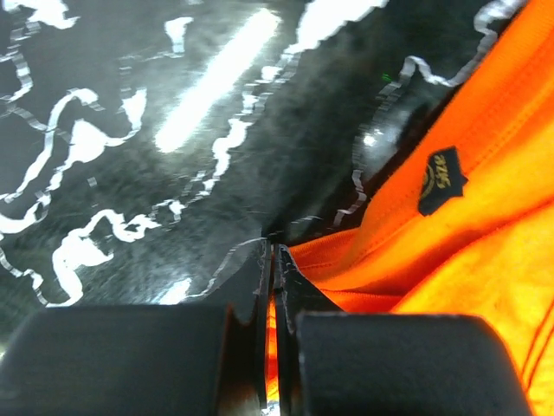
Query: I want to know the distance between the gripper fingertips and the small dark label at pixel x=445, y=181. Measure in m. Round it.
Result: Roughly 0.07 m.
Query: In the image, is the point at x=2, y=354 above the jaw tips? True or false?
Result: False.
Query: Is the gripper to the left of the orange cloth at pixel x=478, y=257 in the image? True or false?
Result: true
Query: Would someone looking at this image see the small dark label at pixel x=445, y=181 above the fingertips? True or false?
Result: True.
